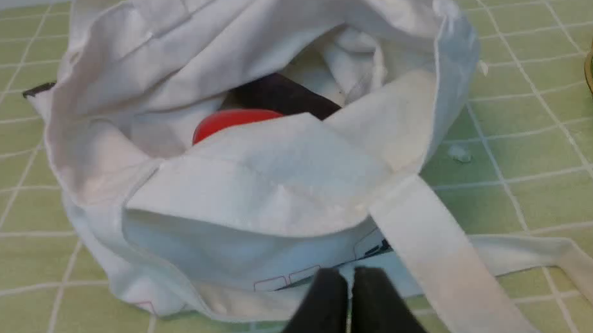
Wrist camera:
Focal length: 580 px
How far does the camera sit from the dark purple eggplant at 286,97? Reply in plain English. -> The camera sees the dark purple eggplant at 286,97 at a depth of 0.345 m.
what depth is the surface at 330,285 at
Reply in plain English. -> The photo places the surface at 330,285 at a depth of 0.104 m.
Could you figure out which of the surface at 10,154 and the surface at 124,73 is farther away? Reply in plain English. -> In terms of distance to the camera, between the surface at 10,154 and the surface at 124,73 the larger belongs to the surface at 10,154.
Determine whether the surface at 65,308 is positioned farther from the camera than the surface at 572,84. -> No.
